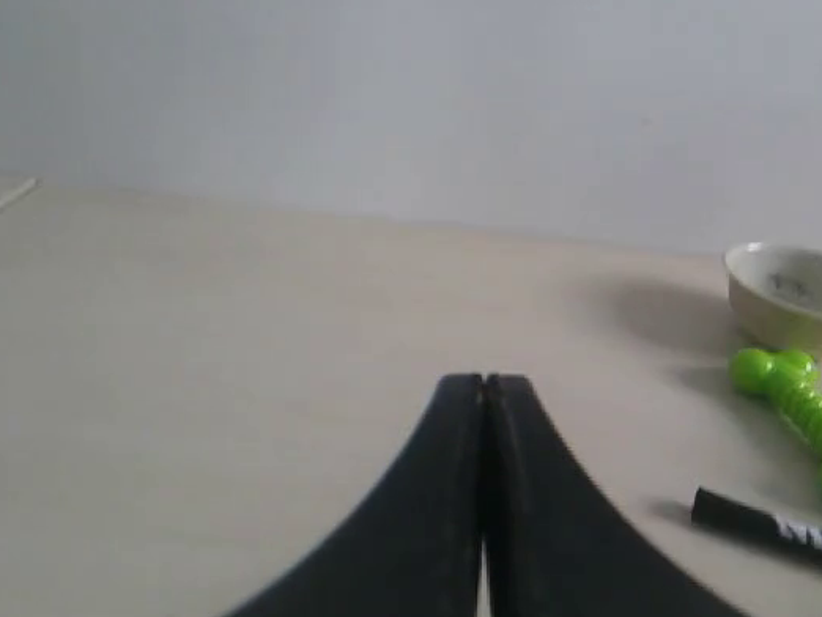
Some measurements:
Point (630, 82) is 15 centimetres above the table.
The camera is 29 centimetres above the table.
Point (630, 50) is 18 centimetres above the table.
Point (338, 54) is 14 centimetres above the table.
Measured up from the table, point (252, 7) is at 17 centimetres.
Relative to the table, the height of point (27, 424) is 0 centimetres.
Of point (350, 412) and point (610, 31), point (610, 31) is higher.
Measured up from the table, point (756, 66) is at 18 centimetres.
